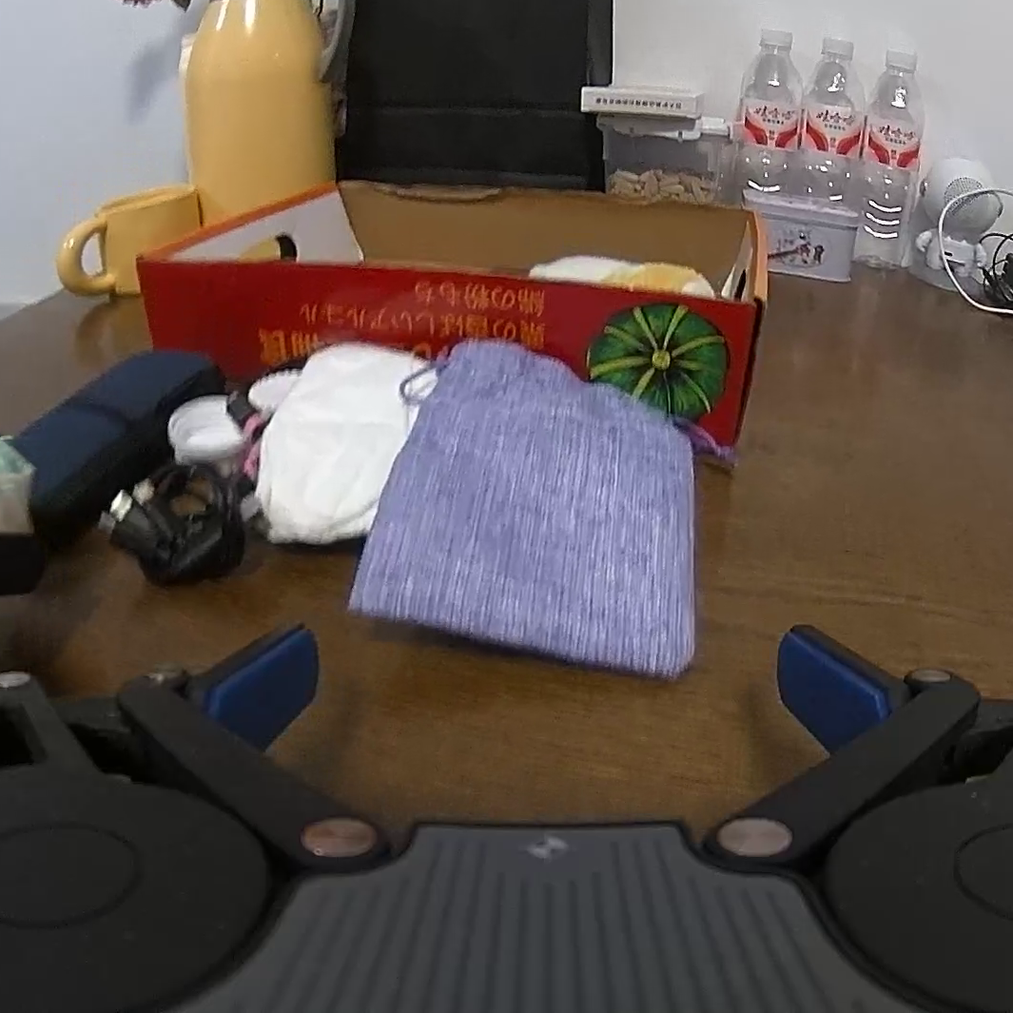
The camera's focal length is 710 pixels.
Q: How broad is the purple cloth pouch at x=535, y=504, in m? Return JSON.
A: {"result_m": 0.097}
Q: The red box at x=440, y=272 vs the bag at x=482, y=23, which is nearer the lens? Return JSON.
A: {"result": "red box"}
Q: what depth is the purple cloth pouch at x=535, y=504 at
Use m. Return JSON.
A: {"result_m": 0.217}
